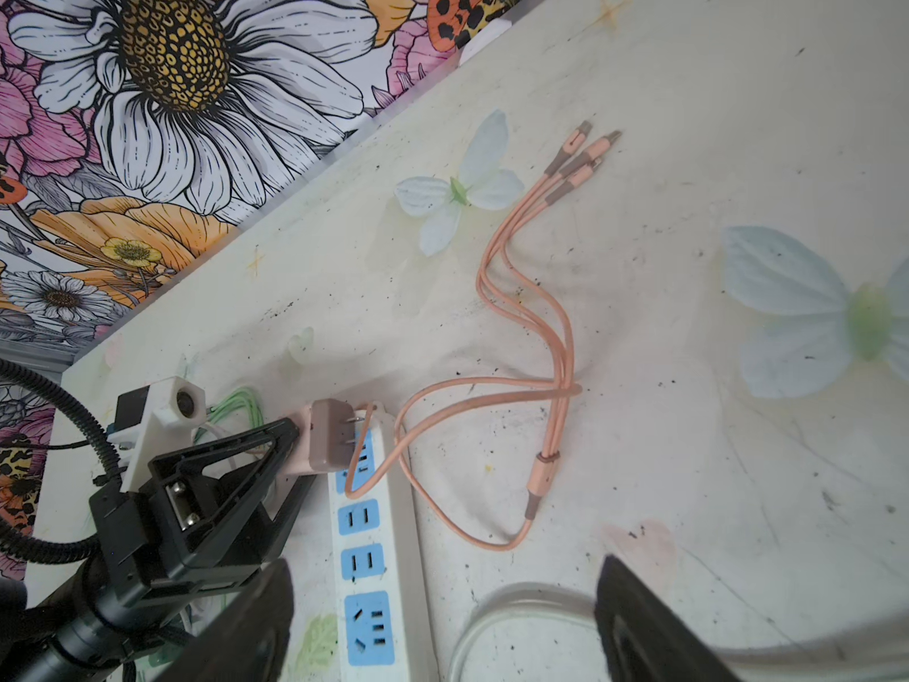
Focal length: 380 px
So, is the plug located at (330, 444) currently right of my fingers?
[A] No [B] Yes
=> A
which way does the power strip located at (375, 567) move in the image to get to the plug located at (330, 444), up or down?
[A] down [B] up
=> B
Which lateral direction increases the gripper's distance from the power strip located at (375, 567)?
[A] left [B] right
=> B
